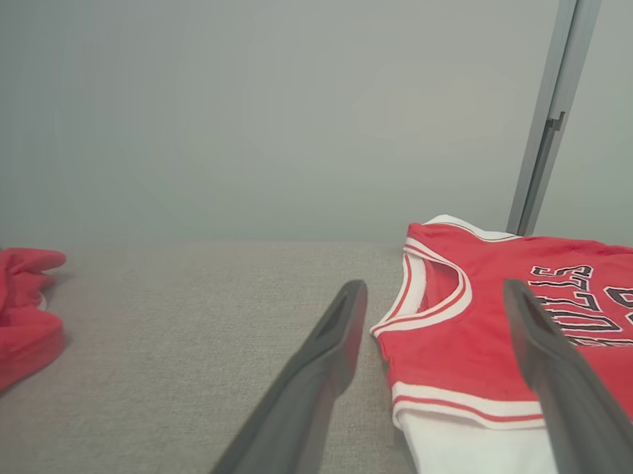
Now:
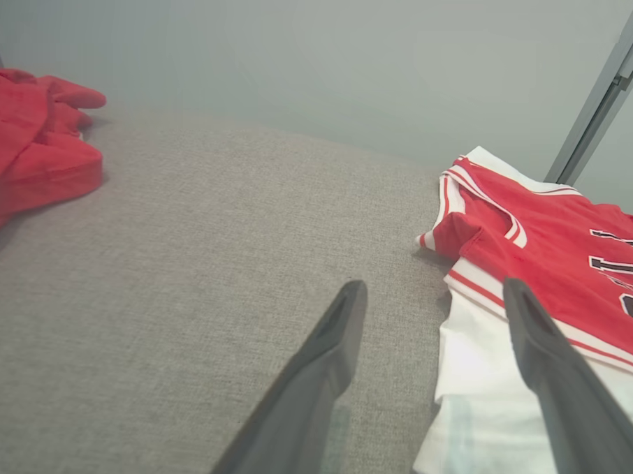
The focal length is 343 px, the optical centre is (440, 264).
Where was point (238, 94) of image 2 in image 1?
[201, 208]
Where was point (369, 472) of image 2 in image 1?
out of view
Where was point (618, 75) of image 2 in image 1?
[549, 118]
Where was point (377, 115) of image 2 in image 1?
[336, 199]
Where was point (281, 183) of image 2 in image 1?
[238, 305]
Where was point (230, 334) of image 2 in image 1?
out of view
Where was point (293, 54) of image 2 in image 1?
[247, 162]
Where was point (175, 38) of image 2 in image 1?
[133, 170]
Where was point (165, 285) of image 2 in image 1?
[128, 446]
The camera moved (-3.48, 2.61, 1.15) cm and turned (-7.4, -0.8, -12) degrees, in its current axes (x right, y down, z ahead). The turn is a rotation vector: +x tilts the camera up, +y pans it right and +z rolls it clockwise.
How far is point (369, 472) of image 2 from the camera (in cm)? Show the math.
Match in image 1: out of view, so can't triangulate
Depth ≈ 13.4 cm
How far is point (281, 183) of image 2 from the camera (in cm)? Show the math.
Match in image 1: (238, 305)
Lens distortion: small
Without the rotation = (238, 305) rotated by (7.4, 0.8, 12) degrees = (245, 219)
Parallax in x = 245 - 281 = -36 px
Pixels from centre = 245 - 440 = -195 px
Depth = (focal length × move right - pixels from centre × move ahead) / parallax = (343 × (-3.48) - (-195) × 1.15) / (-36) = (-1193.64 - (-224.25)) / (-36) = -969.39 / (-36) = 26.9 cm
